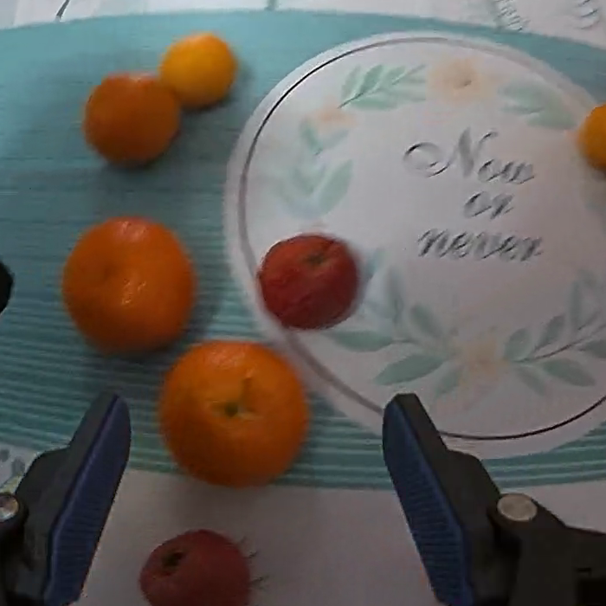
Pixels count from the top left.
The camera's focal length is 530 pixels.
Edge to edge, how wide is the orange? Roughly is fine. 5cm
